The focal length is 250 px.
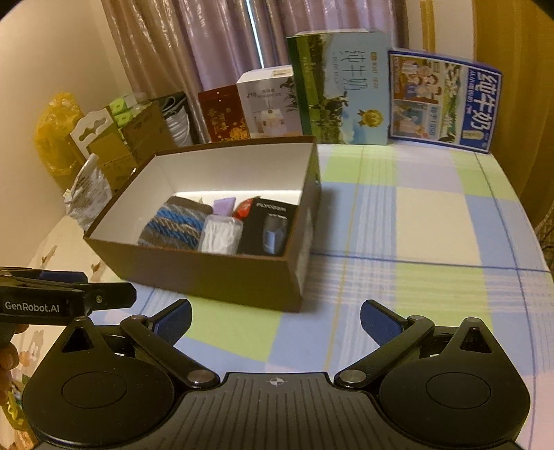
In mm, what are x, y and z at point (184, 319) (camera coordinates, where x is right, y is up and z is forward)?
(-44, -38, 113)

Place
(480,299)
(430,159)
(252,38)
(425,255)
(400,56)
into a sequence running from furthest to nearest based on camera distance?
1. (252,38)
2. (430,159)
3. (400,56)
4. (425,255)
5. (480,299)

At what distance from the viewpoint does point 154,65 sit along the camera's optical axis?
132.4cm

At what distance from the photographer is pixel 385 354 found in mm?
66

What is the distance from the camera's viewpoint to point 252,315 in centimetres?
32.9

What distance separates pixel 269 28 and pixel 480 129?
1163mm

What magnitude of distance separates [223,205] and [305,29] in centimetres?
119.0

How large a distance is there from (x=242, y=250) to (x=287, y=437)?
290 millimetres

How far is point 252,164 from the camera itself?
0.450m

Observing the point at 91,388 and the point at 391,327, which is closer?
the point at 91,388

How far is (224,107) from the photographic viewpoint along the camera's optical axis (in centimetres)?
56.4

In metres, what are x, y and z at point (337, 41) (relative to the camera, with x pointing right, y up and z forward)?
(0.116, 0.382, 0.380)

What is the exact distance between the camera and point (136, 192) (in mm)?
443

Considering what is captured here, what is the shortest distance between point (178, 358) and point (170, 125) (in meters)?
1.546

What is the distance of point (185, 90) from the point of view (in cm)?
136.1

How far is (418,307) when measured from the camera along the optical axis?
0.945 feet

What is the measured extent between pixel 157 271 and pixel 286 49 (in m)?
1.342

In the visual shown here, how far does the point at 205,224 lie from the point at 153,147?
3.382 ft

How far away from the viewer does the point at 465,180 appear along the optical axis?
419 mm

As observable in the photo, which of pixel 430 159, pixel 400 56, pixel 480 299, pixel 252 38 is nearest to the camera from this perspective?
pixel 480 299

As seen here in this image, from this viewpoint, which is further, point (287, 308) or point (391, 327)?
point (287, 308)

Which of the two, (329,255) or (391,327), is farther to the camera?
(329,255)

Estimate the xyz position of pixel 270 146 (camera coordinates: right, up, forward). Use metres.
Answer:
(-0.009, 0.155, 0.412)
